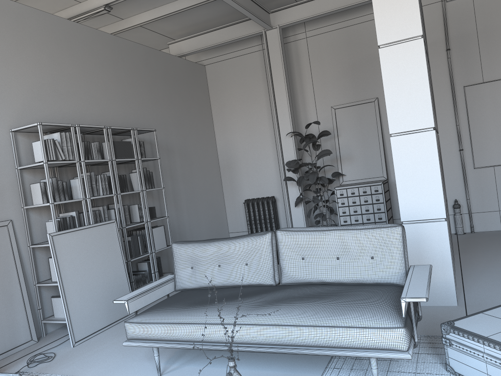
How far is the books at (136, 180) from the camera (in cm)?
602.2
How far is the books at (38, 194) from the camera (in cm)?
460.8
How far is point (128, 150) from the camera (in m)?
5.91
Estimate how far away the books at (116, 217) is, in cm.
560.9
